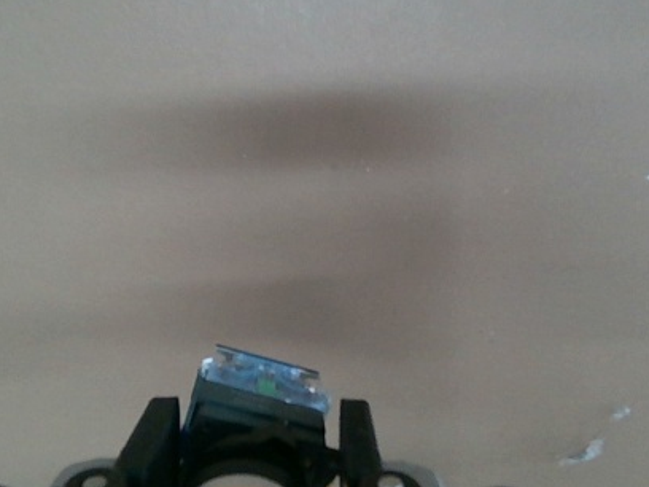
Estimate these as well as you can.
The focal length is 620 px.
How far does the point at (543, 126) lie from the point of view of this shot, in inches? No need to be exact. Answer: 10
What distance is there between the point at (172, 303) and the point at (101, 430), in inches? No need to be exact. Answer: 3
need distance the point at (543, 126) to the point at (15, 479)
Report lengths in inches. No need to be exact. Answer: 12
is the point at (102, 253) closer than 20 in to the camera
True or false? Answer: True.
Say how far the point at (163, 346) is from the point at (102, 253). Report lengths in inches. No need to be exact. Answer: 2
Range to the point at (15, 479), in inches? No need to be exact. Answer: 13
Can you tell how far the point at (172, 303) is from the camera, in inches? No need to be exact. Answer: 11
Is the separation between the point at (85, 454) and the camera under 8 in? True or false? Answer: False.
